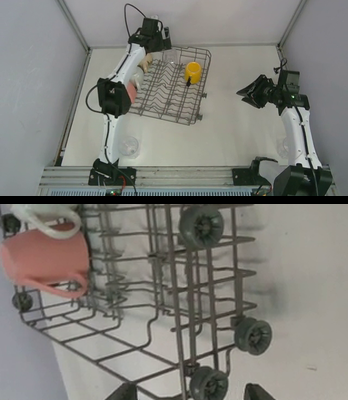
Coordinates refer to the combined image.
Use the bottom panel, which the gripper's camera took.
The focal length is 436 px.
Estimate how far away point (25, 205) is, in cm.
55.7
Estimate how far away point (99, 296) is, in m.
0.64
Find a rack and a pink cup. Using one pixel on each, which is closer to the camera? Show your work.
Rack: at (209, 387), depth ≈ 33.8 cm
Pink cup: at (43, 262), depth ≈ 59.0 cm
Comparison: 33.8 < 59.0
Closer to the camera: rack
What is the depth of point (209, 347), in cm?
47.1
